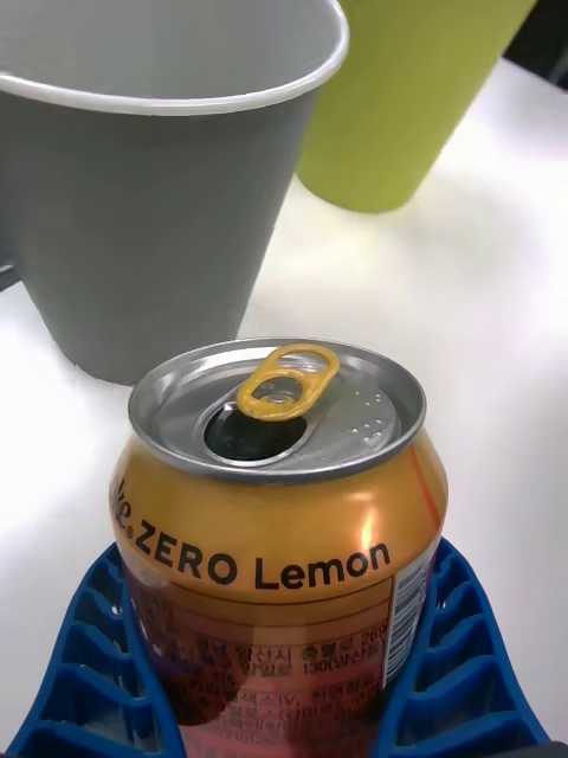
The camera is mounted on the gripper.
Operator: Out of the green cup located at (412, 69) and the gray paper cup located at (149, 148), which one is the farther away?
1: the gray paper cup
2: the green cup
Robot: 2
